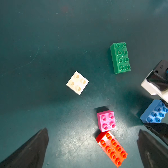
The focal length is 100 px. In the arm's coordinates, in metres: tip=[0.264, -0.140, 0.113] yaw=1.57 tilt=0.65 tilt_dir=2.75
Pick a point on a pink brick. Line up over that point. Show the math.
Pink brick: pixel (106, 120)
Going straight down, the gripper lands at: (79, 115)
Offset right in the image ~ 0.051 m
Offset up in the image ~ -0.009 m
Image right, in the arm's axes = (cos(yaw), sin(yaw)) = (cos(1.57), sin(1.57)) = (0.001, 1.000)
Image up, in the arm's axes = (-sin(yaw), cos(yaw)) = (-1.000, 0.001)
Move = offset right * image right + offset up * image up = 0.051 * (0.001, 1.000) + (-0.009) * (-1.000, 0.001) = (0.009, 0.051) m
Goal = tip + move = (0.264, -0.140) + (0.009, 0.051) = (0.273, -0.089) m
Distance to move = sqrt(0.009**2 + 0.051**2) = 0.052 m
Lined up before the move (within 0.02 m)? 0.052 >= 0.02, so no
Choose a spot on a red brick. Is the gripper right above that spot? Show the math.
Red brick: pixel (111, 148)
Going straight down, the gripper lands at: (79, 115)
Offset right in the image ~ 0.062 m
Offset up in the image ~ -0.059 m
Image right, in the arm's axes = (cos(yaw), sin(yaw)) = (cos(1.57), sin(1.57)) = (0.001, 1.000)
Image up, in the arm's axes = (-sin(yaw), cos(yaw)) = (-1.000, 0.001)
Move = offset right * image right + offset up * image up = 0.062 * (0.001, 1.000) + (-0.059) * (-1.000, 0.001) = (0.059, 0.062) m
Goal = tip + move = (0.264, -0.140) + (0.059, 0.062) = (0.323, -0.078) m
Distance to move = sqrt(0.059**2 + 0.062**2) = 0.086 m
Lined up (within 0.02 m)? 0.086 >= 0.02, so no
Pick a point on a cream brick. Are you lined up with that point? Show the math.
Cream brick: pixel (77, 82)
Going straight down, the gripper lands at: (79, 115)
Offset right in the image ~ -0.006 m
Offset up in the image ~ 0.061 m
Image right, in the arm's axes = (cos(yaw), sin(yaw)) = (cos(1.57), sin(1.57)) = (0.001, 1.000)
Image up, in the arm's axes = (-sin(yaw), cos(yaw)) = (-1.000, 0.001)
Move = offset right * image right + offset up * image up = -0.006 * (0.001, 1.000) + 0.061 * (-1.000, 0.001) = (-0.061, -0.006) m
Goal = tip + move = (0.264, -0.140) + (-0.061, -0.006) = (0.203, -0.146) m
Distance to move = sqrt((-0.061)**2 + (-0.006)**2) = 0.061 m
Lined up (within 0.02 m)? 0.061 >= 0.02, so no
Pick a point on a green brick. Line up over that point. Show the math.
Green brick: pixel (120, 58)
Going straight down, the gripper lands at: (79, 115)
Offset right in the image ~ 0.085 m
Offset up in the image ~ 0.113 m
Image right, in the arm's axes = (cos(yaw), sin(yaw)) = (cos(1.57), sin(1.57)) = (0.001, 1.000)
Image up, in the arm's axes = (-sin(yaw), cos(yaw)) = (-1.000, 0.001)
Move = offset right * image right + offset up * image up = 0.085 * (0.001, 1.000) + 0.113 * (-1.000, 0.001) = (-0.113, 0.085) m
Goal = tip + move = (0.264, -0.140) + (-0.113, 0.085) = (0.151, -0.055) m
Distance to move = sqrt((-0.113)**2 + 0.085**2) = 0.141 m
Lined up before the move (within 0.02 m)? 0.141 >= 0.02, so no
